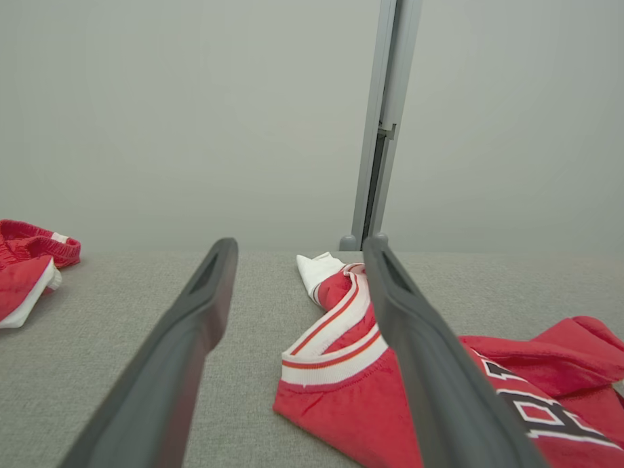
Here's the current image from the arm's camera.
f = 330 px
1. Looking at this photo, what's the depth of the garment at x=346, y=391? Answer in centimetres.
22.1
2. Based on this photo, what's the distance between the spot at pixel x=475, y=329 and the garment at x=346, y=391? Answer in centimetres.
16.4
3. Give the 3D distance separating the spot at pixel x=367, y=349 and the spot at pixel x=542, y=270. Answer in centimetres.
35.5
4. The spot at pixel x=397, y=344 and the spot at pixel x=475, y=329: which of them is farther from the lens?
spot at pixel x=475, y=329
5. Compute the depth of the spot at pixel x=542, y=270 in camera coordinates. Answer in centimetres.
45.5
